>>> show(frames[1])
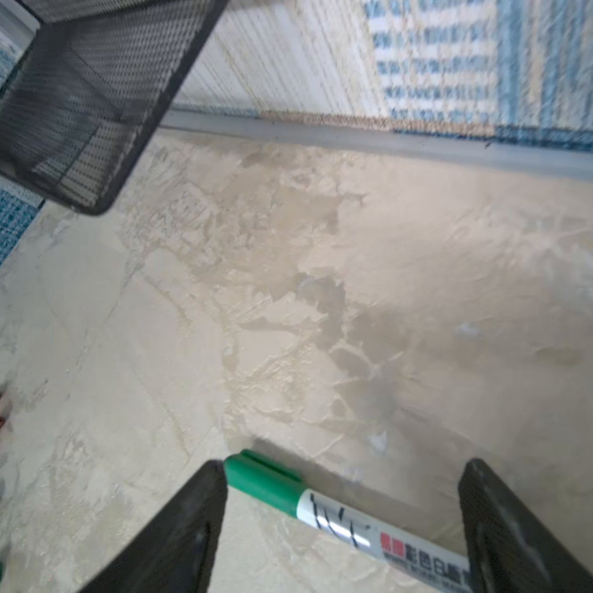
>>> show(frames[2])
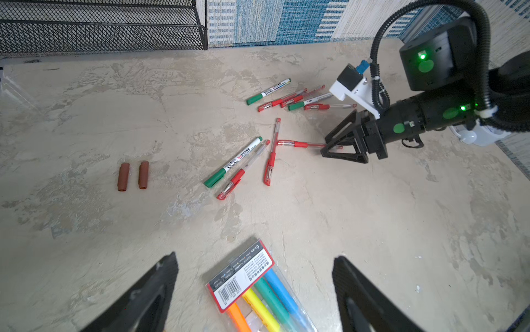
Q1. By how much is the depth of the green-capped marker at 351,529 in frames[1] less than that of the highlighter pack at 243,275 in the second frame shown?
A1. 5.5 inches.

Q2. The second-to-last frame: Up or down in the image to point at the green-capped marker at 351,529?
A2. Down.

